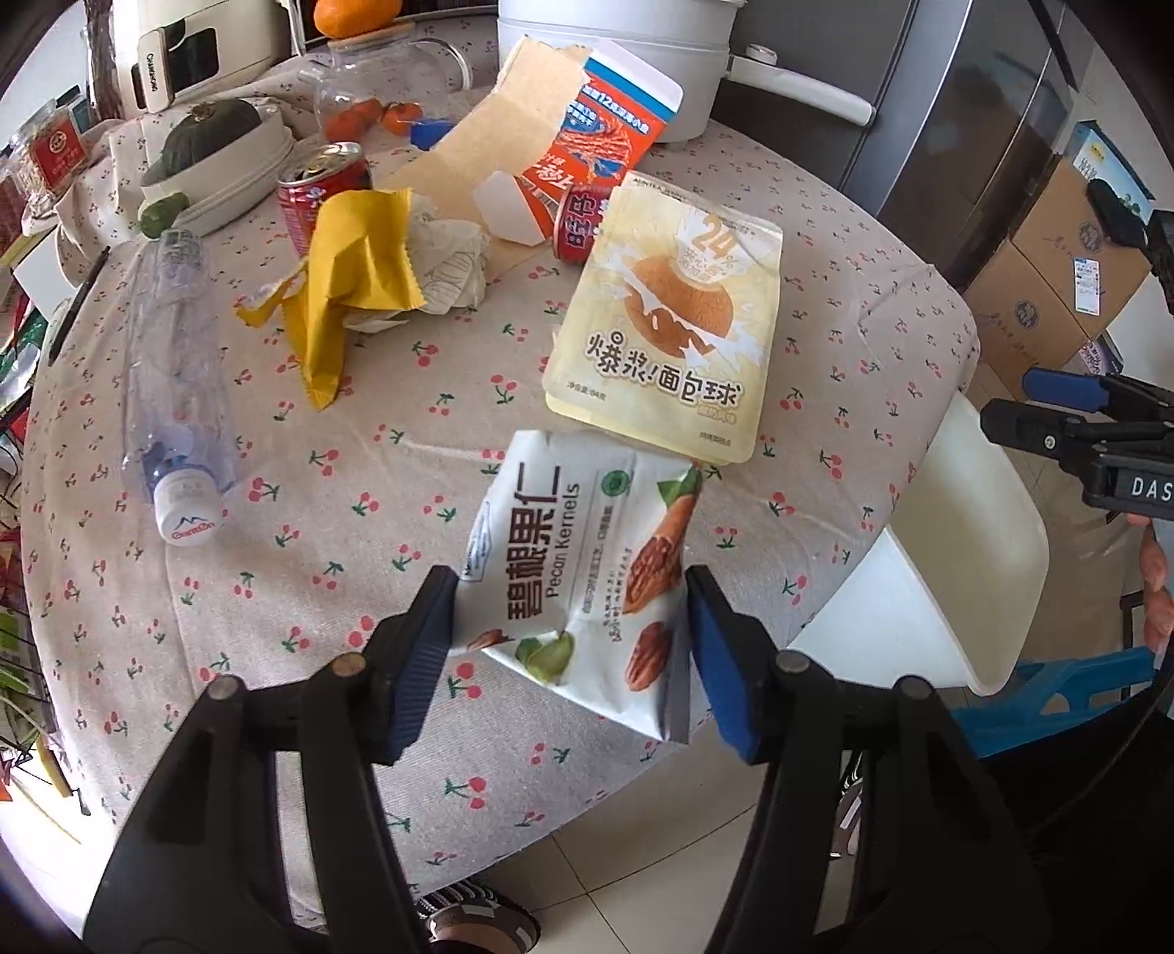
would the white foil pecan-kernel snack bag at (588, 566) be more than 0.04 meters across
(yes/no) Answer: yes
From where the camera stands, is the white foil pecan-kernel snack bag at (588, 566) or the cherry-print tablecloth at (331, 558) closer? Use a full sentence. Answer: Between the cherry-print tablecloth at (331, 558) and the white foil pecan-kernel snack bag at (588, 566), the nearer to the camera turns out to be the white foil pecan-kernel snack bag.
